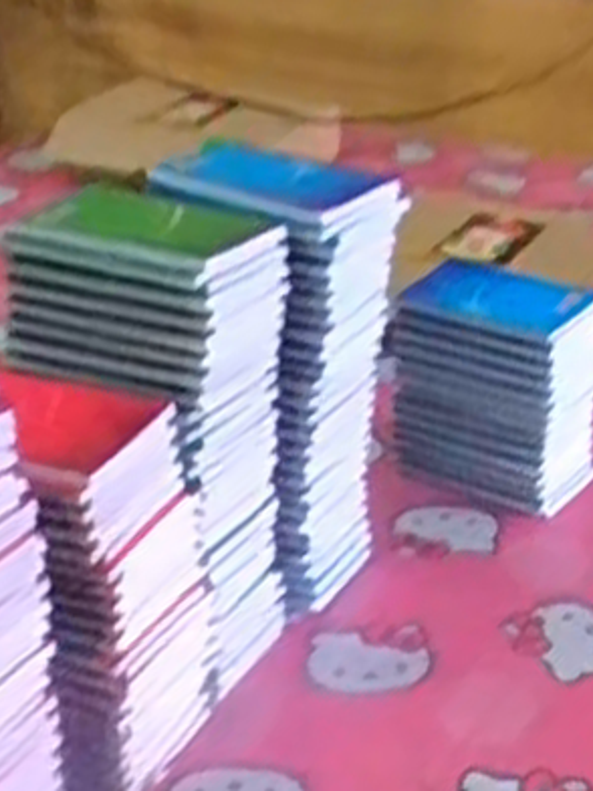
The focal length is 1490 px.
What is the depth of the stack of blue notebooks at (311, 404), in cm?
96.1
